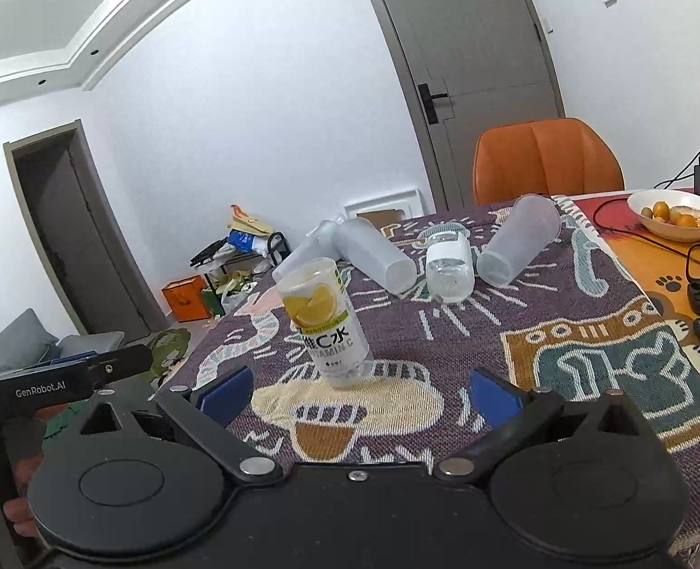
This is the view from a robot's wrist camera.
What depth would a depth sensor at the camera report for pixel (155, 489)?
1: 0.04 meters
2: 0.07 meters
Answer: 1
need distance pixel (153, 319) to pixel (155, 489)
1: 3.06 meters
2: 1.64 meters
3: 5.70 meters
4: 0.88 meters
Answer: 1
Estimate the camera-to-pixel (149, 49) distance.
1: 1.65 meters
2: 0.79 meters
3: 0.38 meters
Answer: 1
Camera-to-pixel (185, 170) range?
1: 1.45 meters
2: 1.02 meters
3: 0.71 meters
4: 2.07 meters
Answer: 4
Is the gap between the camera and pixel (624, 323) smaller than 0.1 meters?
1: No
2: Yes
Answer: 1
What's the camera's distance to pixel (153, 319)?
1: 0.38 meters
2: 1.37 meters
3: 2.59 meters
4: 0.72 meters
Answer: 3
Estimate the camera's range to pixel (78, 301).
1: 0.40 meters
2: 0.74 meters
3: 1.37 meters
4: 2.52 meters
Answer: 4
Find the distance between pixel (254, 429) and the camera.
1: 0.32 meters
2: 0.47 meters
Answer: 1
